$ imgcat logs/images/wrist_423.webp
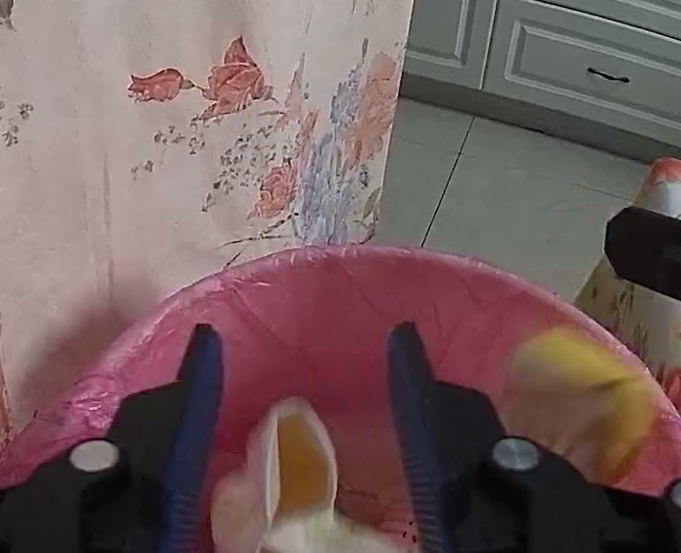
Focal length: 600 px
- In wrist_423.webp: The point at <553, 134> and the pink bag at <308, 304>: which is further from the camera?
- The point at <553, 134>
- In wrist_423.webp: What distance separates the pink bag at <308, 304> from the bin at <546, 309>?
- 11.2 centimeters
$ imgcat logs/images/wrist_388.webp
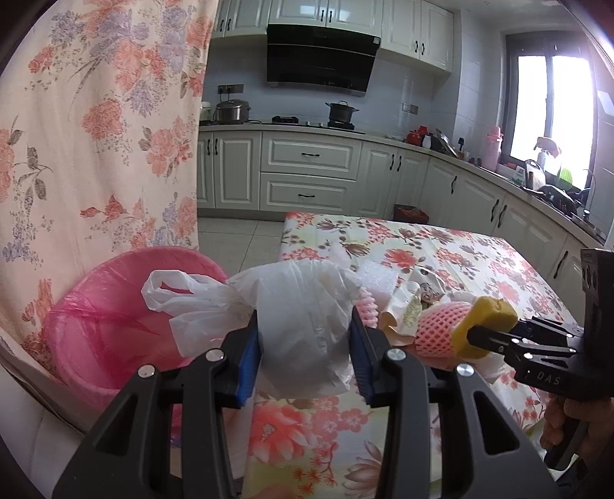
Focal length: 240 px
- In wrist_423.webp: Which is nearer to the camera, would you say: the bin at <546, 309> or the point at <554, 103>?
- The bin at <546, 309>
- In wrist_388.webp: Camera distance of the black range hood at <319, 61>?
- 150.2 centimeters
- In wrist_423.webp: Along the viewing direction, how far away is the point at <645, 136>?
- 163.5 centimeters
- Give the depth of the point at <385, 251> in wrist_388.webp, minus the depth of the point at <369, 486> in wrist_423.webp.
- 13.2 centimeters
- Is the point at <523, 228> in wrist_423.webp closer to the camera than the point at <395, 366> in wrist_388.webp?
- Nope
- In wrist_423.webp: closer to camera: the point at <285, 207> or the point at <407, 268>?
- The point at <407, 268>
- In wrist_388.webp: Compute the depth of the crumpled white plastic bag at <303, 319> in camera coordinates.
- 10.4 centimeters
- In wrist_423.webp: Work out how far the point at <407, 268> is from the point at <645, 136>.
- 166.8 centimeters
